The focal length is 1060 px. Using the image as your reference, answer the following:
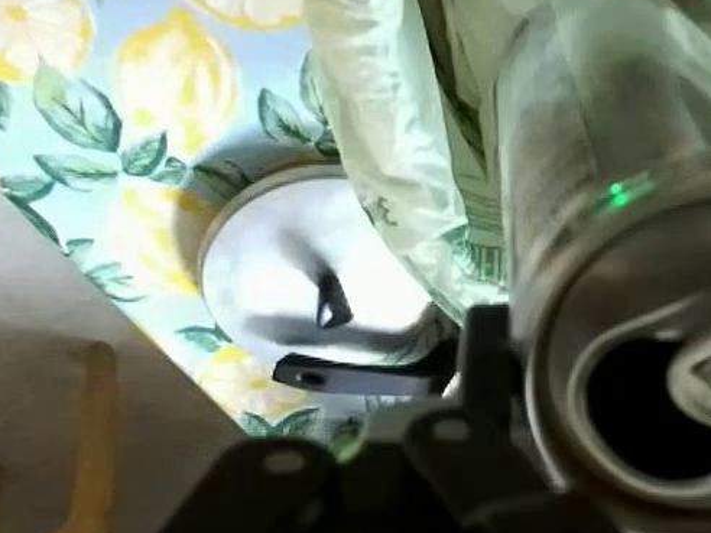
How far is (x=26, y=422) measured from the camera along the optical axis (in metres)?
1.760

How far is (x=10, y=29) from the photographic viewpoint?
584 mm

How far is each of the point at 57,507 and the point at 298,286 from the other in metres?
1.339

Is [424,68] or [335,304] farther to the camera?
[335,304]

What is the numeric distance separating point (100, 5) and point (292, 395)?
0.975ft

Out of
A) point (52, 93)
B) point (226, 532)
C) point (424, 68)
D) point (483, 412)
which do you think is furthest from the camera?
point (52, 93)

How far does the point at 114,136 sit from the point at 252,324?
13.6 cm

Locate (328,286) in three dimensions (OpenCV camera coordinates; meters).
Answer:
(-0.015, 0.012, 0.644)

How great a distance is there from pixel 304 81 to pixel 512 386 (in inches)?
19.24

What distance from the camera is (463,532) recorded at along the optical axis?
4.03 inches

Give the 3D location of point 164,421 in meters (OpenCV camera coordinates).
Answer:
(-0.302, 0.249, 1.779)

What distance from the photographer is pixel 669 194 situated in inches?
5.07

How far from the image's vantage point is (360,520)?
117 millimetres

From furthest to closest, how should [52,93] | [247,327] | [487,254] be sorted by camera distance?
[247,327] > [52,93] > [487,254]

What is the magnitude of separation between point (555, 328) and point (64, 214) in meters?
0.557

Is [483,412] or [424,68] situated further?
[424,68]

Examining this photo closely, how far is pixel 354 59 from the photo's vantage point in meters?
0.362

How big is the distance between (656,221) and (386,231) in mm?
288

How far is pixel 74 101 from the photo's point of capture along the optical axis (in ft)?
2.005

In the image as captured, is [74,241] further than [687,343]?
Yes

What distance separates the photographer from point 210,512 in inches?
4.36

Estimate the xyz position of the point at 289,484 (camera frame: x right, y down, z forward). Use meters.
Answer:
(-0.007, 0.023, 0.114)

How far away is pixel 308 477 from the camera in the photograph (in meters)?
0.115
